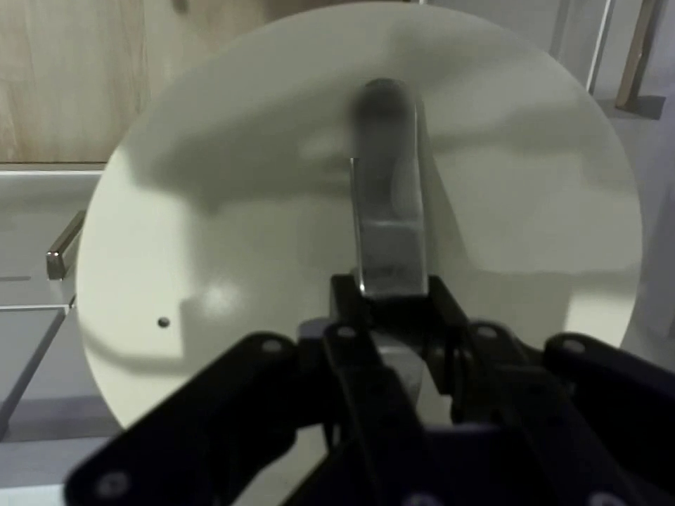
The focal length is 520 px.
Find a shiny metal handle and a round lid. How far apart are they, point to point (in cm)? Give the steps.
Shiny metal handle: pixel (63, 250), depth ≈ 57.8 cm
Round lid: pixel (219, 239), depth ≈ 17.0 cm
Difference across the image ≈ 23.2 cm
Depth difference = 57.8 - 17.0 = 40.8 cm
Straight-line distance = √(difference across the image² + depth difference²) = √(23.2² + 40.8²) = 46.9 cm
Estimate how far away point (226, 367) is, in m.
0.112
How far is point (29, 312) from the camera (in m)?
0.502
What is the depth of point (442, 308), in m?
0.144
